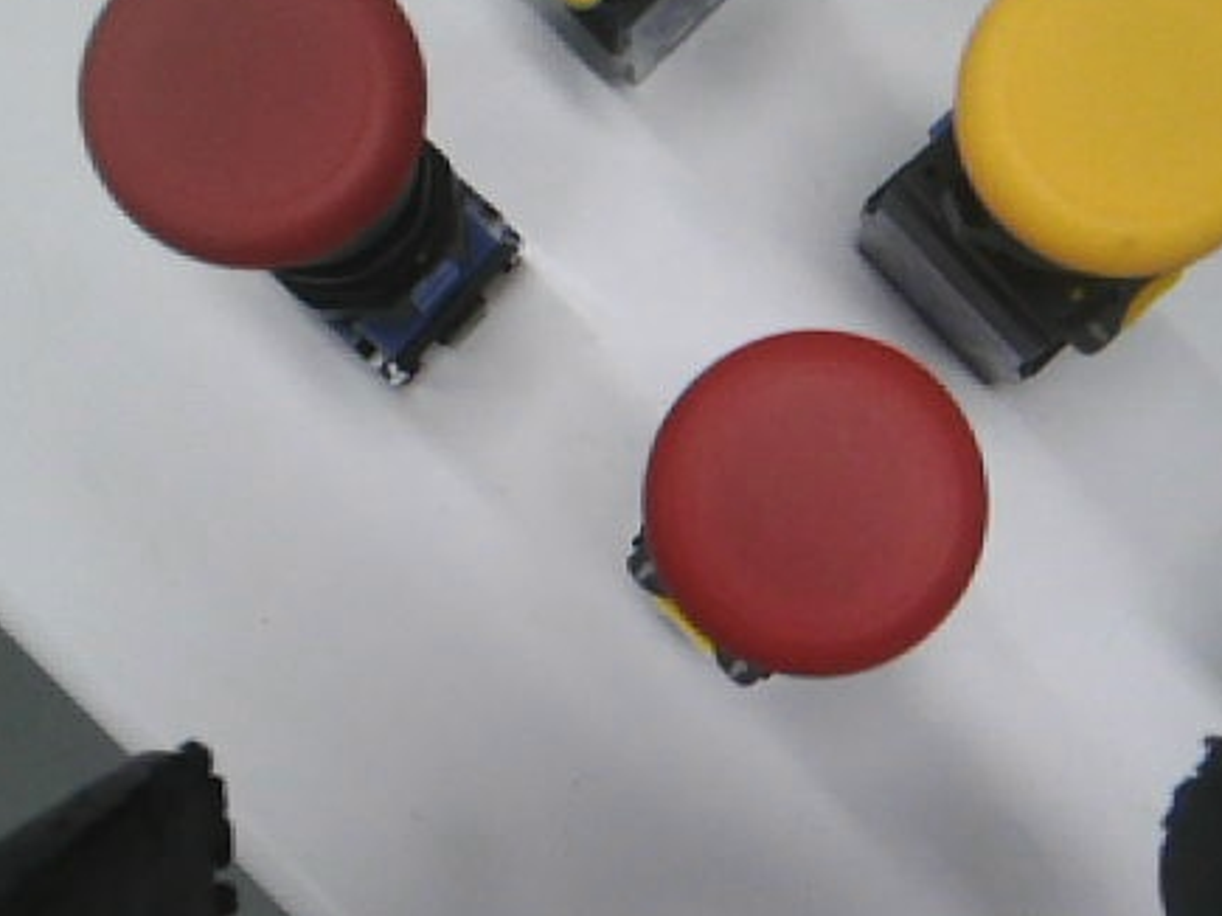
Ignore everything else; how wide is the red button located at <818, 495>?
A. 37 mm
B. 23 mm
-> A
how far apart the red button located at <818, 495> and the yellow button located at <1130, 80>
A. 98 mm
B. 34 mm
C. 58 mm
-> C
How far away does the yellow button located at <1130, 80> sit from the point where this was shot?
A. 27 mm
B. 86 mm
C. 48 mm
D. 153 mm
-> D
